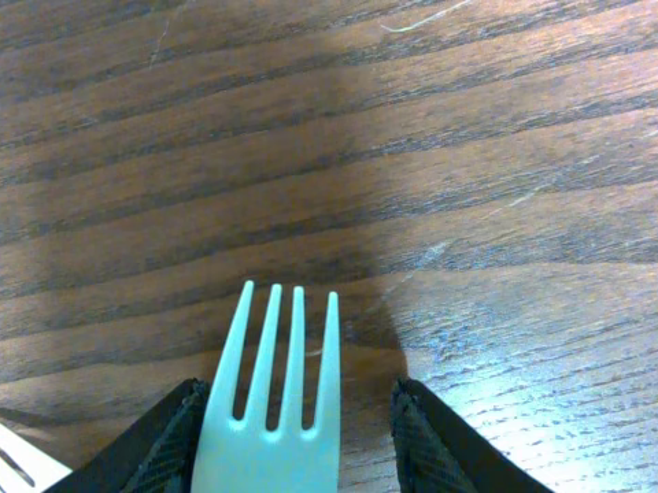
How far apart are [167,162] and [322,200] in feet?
0.11

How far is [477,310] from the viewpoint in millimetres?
98

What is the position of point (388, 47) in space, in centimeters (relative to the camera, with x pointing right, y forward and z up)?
(1.2, 9.2, 4.1)

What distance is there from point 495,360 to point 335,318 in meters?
0.04

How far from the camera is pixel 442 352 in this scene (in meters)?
0.10

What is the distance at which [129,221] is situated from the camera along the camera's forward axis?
9.3cm

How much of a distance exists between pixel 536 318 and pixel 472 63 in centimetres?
5.5

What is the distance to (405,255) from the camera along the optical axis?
9.6 centimetres

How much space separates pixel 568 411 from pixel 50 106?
0.13m

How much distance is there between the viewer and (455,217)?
9.6 centimetres

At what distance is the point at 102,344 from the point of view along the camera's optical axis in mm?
96

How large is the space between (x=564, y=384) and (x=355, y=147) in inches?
2.68

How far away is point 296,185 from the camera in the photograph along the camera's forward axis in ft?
0.31

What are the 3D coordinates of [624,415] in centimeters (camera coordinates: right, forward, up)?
(6.4, 10.1, -3.7)

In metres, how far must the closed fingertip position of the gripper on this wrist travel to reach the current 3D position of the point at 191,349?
0.03

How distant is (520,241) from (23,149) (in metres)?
0.11

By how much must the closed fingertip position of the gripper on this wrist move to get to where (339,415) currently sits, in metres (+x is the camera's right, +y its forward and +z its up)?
(0.010, 0.003, -0.003)

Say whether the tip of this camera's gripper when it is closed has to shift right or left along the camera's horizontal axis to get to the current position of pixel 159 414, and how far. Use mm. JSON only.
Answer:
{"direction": "left", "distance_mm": 21}

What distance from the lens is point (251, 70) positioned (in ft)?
0.30

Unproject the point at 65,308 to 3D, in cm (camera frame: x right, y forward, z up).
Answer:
(-5.9, 9.5, -1.4)

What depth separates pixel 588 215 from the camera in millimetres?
97
